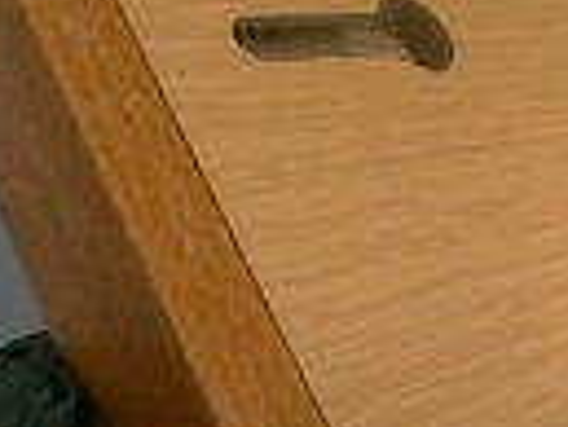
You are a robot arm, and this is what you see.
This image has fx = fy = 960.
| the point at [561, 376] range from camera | 3.2 inches. |
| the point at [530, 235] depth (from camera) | 3.5 inches. |
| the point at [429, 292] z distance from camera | 3.1 inches. |
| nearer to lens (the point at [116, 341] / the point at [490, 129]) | The point at [116, 341]. |
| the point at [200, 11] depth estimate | 3.3 inches. |
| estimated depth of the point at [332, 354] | 2.8 inches. |
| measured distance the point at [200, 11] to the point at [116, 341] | 1.1 inches. |
